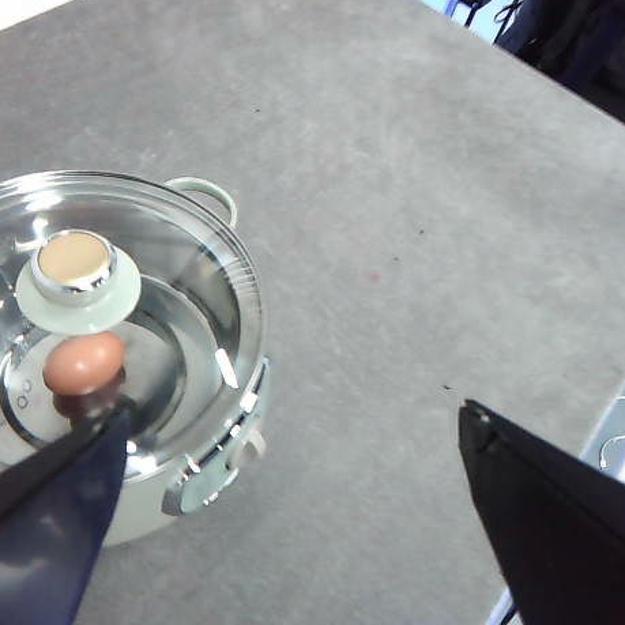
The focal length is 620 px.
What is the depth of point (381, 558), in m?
0.480
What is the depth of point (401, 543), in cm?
48.8
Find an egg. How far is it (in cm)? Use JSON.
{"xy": [85, 362], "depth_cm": 42.5}
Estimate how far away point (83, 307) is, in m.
0.360
